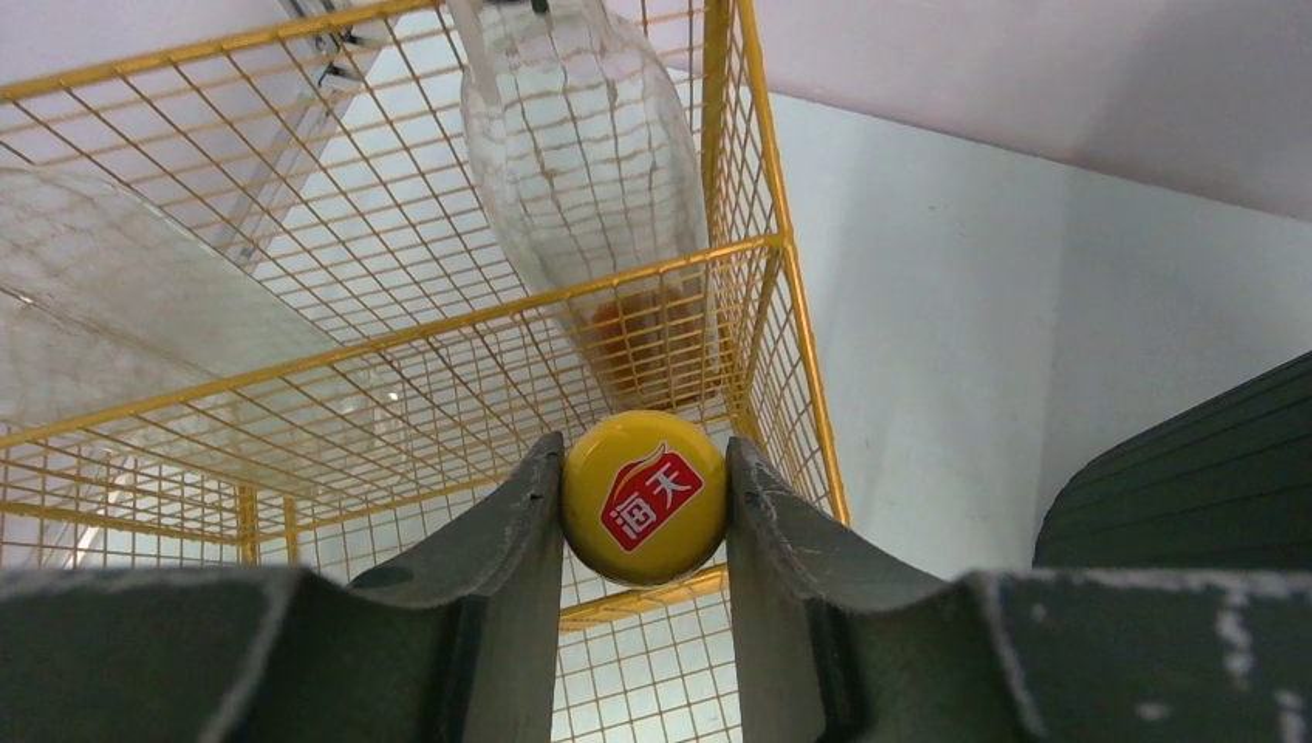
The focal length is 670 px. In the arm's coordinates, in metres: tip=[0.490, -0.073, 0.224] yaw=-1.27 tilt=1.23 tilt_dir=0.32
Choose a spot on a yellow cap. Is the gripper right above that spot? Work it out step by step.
Yellow cap: pixel (644, 506)
Where the gripper would land: (653, 457)
Offset right in the picture ~ 0.000 m
Offset up in the picture ~ -0.015 m
Picture right, in the arm's axes = (cos(yaw), sin(yaw)) = (cos(-1.27), sin(-1.27)) = (0.296, -0.955)
Picture up, in the arm's axes = (-sin(yaw), cos(yaw)) = (0.955, 0.296)
Move = offset right * picture right + offset up * picture up = 0.000 * (0.296, -0.955) + (-0.015) * (0.955, 0.296) = (-0.014, -0.004) m
New position = tip + move = (0.490, -0.073) + (-0.014, -0.004) = (0.476, -0.077) m
Distance to move = sqrt((-0.014)**2 + (-0.004)**2) = 0.015 m
Lined up (within 0.02 m)? 0.015 < 0.02, so yes
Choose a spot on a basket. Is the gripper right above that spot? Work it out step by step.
Basket: pixel (198, 465)
Where the gripper would land: (653, 457)
Offset right in the picture ~ -0.156 m
Offset up in the picture ~ 0.015 m
Picture right, in the arm's axes = (cos(yaw), sin(yaw)) = (cos(-1.27), sin(-1.27)) = (0.296, -0.955)
Picture up, in the arm's axes = (-sin(yaw), cos(yaw)) = (0.955, 0.296)
Move = offset right * picture right + offset up * picture up = -0.156 * (0.296, -0.955) + 0.015 * (0.955, 0.296) = (-0.032, 0.153) m
New position = tip + move = (0.490, -0.073) + (-0.032, 0.153) = (0.458, 0.080) m
Distance to move = sqrt((-0.032)**2 + 0.153**2) = 0.156 m
Lined up (within 0.02 m)? 0.156 >= 0.02, so no
